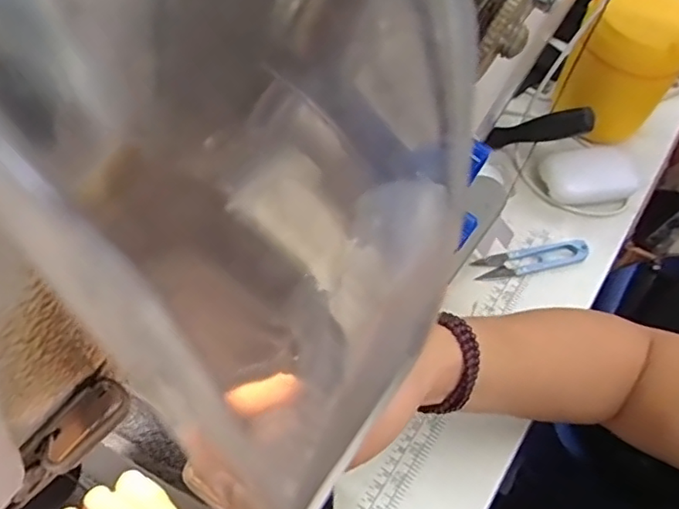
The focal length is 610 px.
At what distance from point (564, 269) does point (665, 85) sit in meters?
0.181

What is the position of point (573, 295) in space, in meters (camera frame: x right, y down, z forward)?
(0.196, 0.034, 0.516)

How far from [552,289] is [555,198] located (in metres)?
0.089

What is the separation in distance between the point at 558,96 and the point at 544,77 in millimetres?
88

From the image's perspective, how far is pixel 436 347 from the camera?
28.6 cm

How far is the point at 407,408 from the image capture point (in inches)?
10.63

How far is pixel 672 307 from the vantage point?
60.9 cm

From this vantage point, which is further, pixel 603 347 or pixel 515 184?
pixel 515 184

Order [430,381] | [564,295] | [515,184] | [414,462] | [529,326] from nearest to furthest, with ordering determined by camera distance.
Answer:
[430,381] < [529,326] < [414,462] < [564,295] < [515,184]

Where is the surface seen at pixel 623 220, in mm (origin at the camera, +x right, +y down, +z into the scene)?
(253, -30, 548)

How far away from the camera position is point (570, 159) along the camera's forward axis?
55.2 cm

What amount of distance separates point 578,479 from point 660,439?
0.198 m

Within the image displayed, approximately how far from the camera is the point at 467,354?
0.944 feet

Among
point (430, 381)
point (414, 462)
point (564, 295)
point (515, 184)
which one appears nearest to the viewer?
point (430, 381)

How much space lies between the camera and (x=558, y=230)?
54.2 cm

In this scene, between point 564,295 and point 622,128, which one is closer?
point 564,295

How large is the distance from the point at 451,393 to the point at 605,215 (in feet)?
1.085

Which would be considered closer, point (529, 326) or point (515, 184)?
point (529, 326)

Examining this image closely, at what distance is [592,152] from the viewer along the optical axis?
55.8 cm

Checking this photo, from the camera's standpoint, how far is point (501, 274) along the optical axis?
20.24 inches

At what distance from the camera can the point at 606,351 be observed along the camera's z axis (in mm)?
357

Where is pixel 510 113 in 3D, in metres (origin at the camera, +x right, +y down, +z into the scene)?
(0.172, -0.141, 0.613)

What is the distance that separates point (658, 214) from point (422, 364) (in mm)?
476
